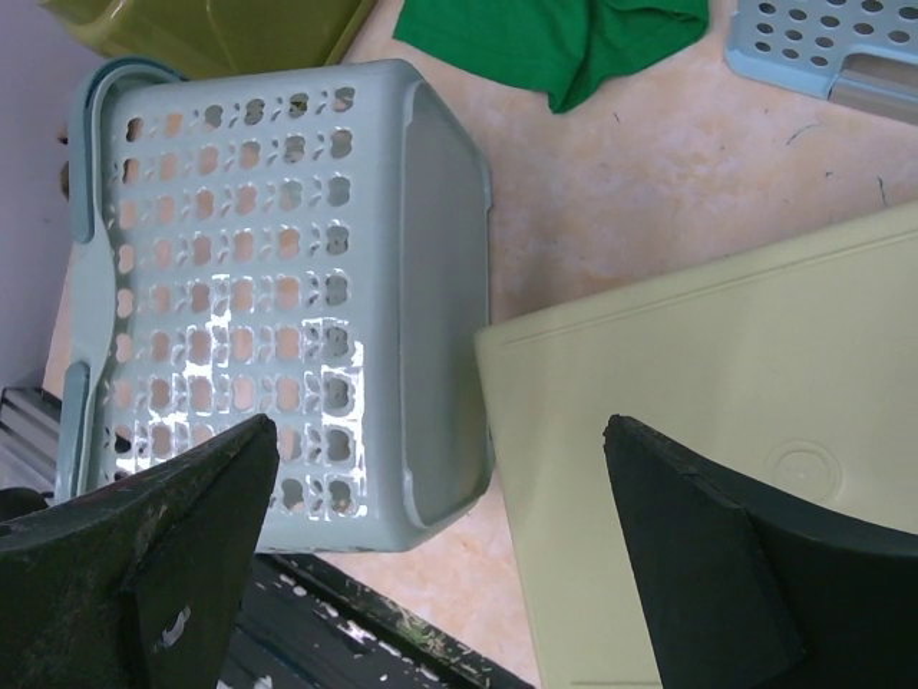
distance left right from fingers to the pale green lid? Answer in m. 0.115 m to the right
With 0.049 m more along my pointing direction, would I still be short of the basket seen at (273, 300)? yes
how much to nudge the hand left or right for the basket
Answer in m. 0.077 m to the left
